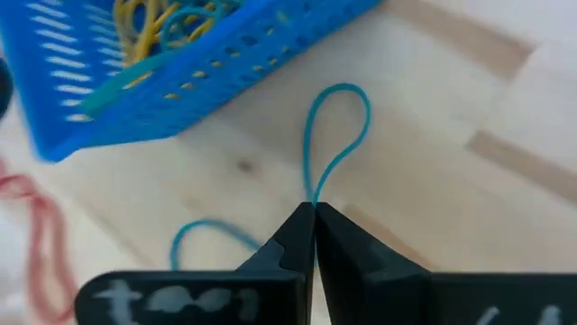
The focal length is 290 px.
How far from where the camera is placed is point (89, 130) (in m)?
0.096

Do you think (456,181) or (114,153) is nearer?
(456,181)

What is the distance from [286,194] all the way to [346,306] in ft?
0.222

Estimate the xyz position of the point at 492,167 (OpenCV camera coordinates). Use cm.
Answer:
(7.5, 0.1, 10.7)

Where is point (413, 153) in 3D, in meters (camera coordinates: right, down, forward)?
(0.049, -0.005, 0.116)

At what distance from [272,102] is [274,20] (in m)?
0.049

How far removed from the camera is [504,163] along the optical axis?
10.6 cm

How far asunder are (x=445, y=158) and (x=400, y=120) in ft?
0.074

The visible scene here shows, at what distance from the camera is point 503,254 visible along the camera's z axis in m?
0.105

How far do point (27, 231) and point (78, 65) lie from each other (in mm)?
130

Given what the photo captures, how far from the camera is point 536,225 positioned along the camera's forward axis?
10.3 centimetres

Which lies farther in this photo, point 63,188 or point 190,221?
point 63,188

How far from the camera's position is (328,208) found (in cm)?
10.1

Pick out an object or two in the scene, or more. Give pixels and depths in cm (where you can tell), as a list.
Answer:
- bin (162, 22): 14.7 cm
- teal rubber band (338, 135)

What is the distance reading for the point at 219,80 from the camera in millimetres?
113

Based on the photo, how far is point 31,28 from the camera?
0.121 metres

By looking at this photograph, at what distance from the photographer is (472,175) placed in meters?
0.109

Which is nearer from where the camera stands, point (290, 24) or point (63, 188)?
point (290, 24)
